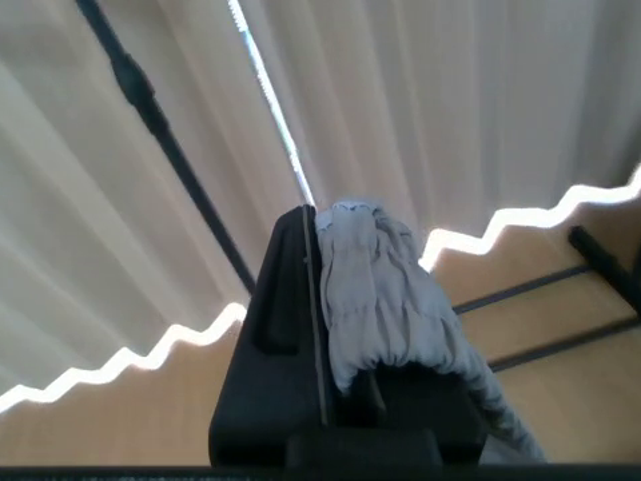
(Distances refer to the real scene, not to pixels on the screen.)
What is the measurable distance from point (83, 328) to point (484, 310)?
100.3cm

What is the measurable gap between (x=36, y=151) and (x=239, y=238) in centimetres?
44.1

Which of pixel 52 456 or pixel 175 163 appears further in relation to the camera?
pixel 52 456

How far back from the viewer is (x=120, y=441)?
107.6cm

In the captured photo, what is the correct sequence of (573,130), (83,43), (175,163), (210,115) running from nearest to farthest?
(175,163), (83,43), (210,115), (573,130)

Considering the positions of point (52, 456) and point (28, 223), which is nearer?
point (28, 223)

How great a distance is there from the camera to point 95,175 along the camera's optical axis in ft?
2.678

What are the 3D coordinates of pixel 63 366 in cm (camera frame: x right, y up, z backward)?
(-73.8, -36.2, -120.2)

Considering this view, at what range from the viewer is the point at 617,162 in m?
1.091

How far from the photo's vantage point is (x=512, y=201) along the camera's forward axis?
111.8 cm

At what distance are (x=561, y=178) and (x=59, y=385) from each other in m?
1.467

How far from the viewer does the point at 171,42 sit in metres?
0.720

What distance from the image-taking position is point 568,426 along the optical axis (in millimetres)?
855

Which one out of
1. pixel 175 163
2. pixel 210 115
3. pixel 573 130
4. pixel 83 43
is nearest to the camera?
pixel 175 163

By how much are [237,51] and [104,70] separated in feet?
0.717

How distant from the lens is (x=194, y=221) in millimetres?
937

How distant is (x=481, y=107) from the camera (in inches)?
34.85

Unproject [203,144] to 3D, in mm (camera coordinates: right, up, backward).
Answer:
(-231, 188, -846)

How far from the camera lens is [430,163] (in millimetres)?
984

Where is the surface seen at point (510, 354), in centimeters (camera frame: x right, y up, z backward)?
(40.3, -24.4, -97.4)

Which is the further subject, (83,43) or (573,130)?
(573,130)

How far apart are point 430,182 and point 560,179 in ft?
1.079

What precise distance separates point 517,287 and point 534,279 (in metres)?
0.045
